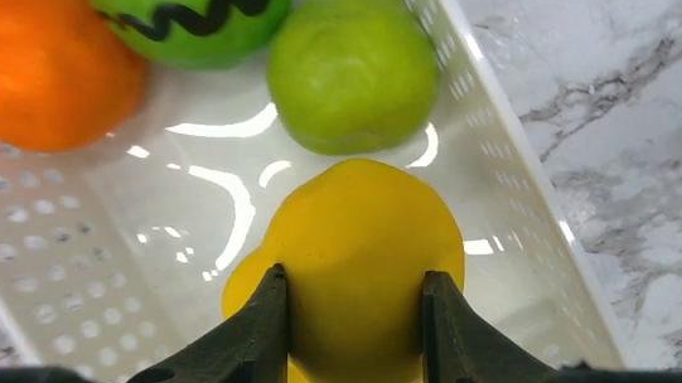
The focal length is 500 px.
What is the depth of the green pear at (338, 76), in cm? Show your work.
Actual size ≈ 6.8 cm
Opposite edges: (267, 76), (438, 76)
Size in the image = 438 - 267 = 171 px
Depth = focal length × actual size / size in the image = 500 × 6.8 / 171 = 19.9 cm
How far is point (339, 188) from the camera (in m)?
0.146
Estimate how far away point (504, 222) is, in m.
0.254
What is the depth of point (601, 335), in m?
0.192
